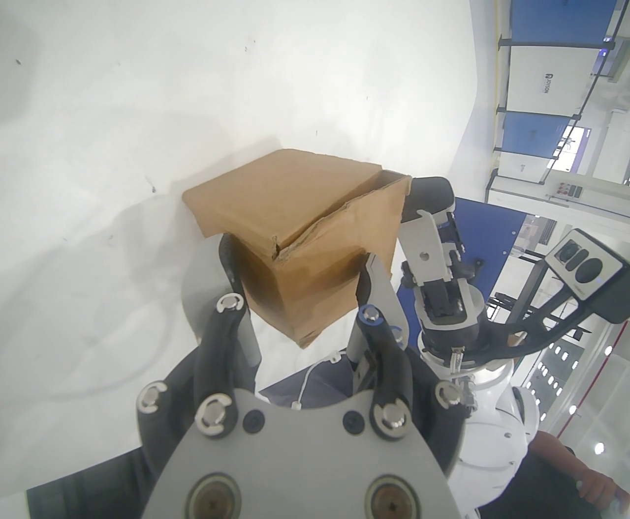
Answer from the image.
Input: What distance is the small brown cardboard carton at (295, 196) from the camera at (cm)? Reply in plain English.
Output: The z-distance from the camera to the small brown cardboard carton at (295, 196) is 11.5 centimetres.
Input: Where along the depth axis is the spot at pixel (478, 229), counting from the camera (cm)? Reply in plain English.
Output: From where the picture was taken, the spot at pixel (478, 229) is about 54.9 centimetres away.
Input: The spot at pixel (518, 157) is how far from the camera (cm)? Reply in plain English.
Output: The spot at pixel (518, 157) sits 427.6 centimetres from the camera.
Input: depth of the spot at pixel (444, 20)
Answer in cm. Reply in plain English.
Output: The z-distance from the camera to the spot at pixel (444, 20) is 27.9 centimetres.
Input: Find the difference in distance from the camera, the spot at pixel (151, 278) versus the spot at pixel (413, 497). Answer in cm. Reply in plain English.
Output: Seen from the camera, the spot at pixel (151, 278) lies further off than the spot at pixel (413, 497) by about 9.3 centimetres.
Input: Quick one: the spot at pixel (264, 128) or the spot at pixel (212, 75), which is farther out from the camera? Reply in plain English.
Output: Of the spot at pixel (212, 75) and the spot at pixel (264, 128), the one farther from the camera is the spot at pixel (264, 128).
